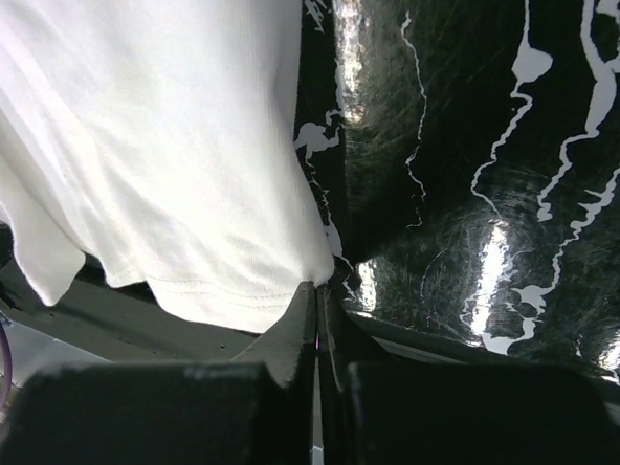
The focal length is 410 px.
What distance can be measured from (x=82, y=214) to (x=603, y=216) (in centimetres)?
18.6

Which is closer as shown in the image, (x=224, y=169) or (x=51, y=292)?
(x=224, y=169)

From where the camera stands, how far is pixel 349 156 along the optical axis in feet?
0.380

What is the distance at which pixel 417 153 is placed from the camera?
106 millimetres

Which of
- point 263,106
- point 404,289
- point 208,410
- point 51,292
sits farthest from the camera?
point 51,292

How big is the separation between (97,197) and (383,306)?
0.121m

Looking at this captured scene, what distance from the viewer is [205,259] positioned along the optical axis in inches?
6.21

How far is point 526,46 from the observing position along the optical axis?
0.263ft

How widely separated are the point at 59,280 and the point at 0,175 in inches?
2.30

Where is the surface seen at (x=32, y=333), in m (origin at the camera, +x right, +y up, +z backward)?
(-0.278, -0.102, -0.414)

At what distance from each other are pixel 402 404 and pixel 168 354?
0.282m

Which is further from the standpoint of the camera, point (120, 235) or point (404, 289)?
point (120, 235)

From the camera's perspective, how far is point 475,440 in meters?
0.030

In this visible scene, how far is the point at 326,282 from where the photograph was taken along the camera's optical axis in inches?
5.77

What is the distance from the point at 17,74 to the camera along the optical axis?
0.148 metres

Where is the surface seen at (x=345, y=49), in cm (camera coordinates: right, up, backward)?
(0.8, 4.3, -9.6)

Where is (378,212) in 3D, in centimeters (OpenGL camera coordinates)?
(2.1, 0.6, -12.5)

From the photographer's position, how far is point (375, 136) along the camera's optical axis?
0.108m

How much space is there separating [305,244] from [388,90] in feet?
0.183

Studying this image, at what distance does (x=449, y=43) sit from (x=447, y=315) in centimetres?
9.1

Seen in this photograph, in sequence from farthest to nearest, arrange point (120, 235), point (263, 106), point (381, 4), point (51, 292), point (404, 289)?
point (51, 292), point (120, 235), point (404, 289), point (263, 106), point (381, 4)

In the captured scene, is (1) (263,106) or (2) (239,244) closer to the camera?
(1) (263,106)

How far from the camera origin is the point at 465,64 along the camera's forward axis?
0.286 ft
